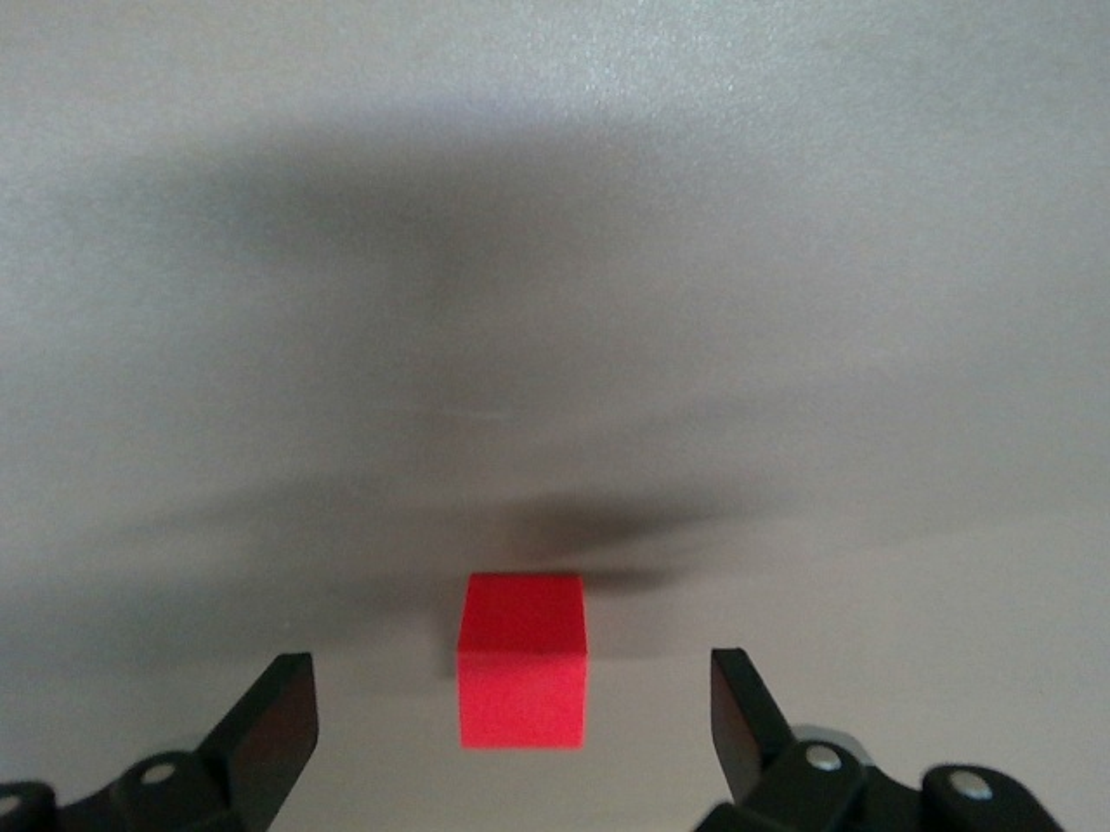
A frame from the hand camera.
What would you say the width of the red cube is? approx. 34 mm
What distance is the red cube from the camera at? approx. 179 mm
